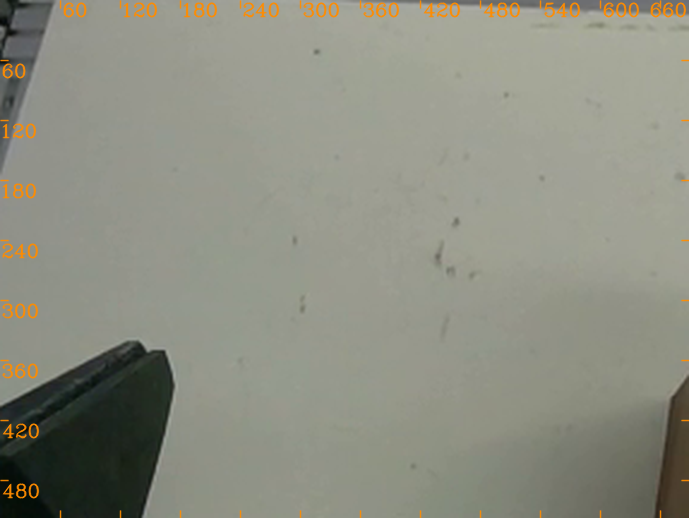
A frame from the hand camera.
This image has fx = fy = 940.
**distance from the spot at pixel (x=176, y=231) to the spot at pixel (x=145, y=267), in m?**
0.032

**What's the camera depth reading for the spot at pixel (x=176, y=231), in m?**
0.640

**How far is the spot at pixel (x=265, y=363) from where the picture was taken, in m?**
0.586

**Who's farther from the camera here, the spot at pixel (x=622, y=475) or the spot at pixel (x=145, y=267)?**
spot at pixel (x=145, y=267)

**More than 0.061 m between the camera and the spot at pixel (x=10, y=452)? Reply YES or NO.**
YES

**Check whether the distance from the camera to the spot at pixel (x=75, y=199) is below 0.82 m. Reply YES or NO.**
YES

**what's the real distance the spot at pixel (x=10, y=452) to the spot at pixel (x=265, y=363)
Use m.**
0.476

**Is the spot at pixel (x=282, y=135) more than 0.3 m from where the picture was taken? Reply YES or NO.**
YES

